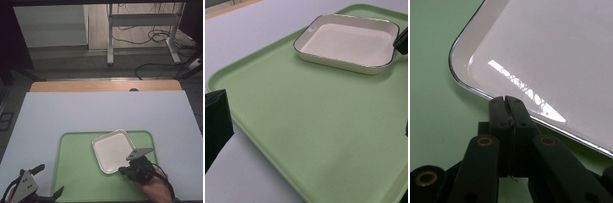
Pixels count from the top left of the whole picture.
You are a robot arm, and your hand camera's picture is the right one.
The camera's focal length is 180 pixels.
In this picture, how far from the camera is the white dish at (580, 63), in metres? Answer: It's 0.136 metres away.
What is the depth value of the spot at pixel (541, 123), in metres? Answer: Close to 0.102 metres.
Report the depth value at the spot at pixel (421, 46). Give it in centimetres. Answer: That's 16.1 centimetres.
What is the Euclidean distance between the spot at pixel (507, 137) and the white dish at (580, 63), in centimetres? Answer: roughly 8.8 centimetres
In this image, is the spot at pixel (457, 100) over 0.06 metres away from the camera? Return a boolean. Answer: True
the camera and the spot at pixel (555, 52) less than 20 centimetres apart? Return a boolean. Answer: True
